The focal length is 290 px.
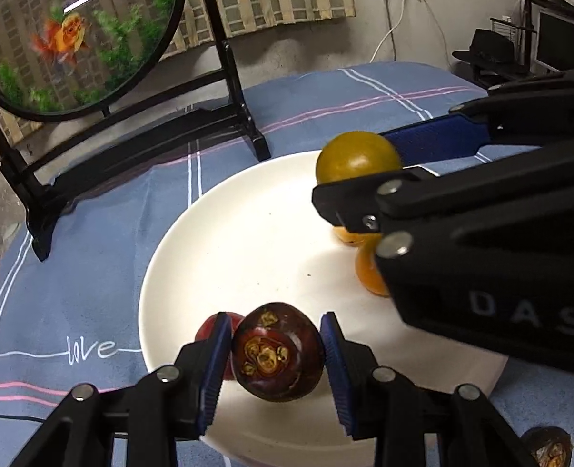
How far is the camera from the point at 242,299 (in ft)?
0.66

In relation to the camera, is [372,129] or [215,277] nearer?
[215,277]

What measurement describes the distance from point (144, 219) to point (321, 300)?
212mm

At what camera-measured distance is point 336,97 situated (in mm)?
410

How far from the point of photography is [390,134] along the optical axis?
12.1 centimetres

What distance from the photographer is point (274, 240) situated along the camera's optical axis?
0.23m

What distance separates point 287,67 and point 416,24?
574mm

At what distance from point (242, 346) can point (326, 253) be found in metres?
0.12

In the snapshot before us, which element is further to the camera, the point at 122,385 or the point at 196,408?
the point at 122,385

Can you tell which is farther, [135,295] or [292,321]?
[135,295]

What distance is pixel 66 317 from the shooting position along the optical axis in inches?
8.39

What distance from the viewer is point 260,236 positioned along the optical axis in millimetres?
239

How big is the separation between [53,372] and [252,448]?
0.651 feet

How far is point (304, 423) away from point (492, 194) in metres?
0.14

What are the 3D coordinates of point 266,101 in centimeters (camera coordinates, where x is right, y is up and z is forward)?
(-3.2, 22.2, 45.7)

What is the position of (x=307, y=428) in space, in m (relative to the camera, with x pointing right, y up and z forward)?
(0.012, -0.102, 0.128)

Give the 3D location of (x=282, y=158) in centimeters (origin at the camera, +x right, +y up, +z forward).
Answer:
(-0.4, 6.9, 26.6)

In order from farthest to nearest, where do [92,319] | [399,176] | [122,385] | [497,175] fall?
[92,319] → [122,385] → [399,176] → [497,175]

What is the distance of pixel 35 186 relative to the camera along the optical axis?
31.3 centimetres

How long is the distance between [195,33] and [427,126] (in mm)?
935

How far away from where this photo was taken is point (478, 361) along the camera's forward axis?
4.83 inches

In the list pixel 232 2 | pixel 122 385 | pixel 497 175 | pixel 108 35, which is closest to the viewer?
pixel 497 175

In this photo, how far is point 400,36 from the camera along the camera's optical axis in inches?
34.67
